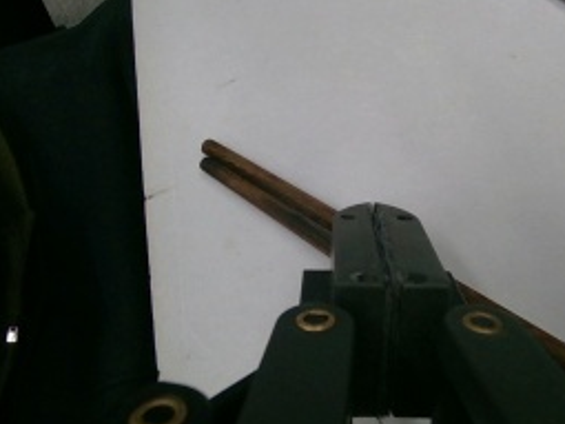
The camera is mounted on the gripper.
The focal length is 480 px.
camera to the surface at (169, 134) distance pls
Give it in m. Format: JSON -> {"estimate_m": 0.152}
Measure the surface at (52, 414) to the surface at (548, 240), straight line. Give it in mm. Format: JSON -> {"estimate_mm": 181}
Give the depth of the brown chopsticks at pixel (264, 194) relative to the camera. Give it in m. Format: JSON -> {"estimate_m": 0.134}
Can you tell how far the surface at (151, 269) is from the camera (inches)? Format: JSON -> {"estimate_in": 5.2}
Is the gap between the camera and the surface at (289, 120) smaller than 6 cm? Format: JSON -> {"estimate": false}
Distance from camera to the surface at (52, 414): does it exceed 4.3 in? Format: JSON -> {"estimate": true}
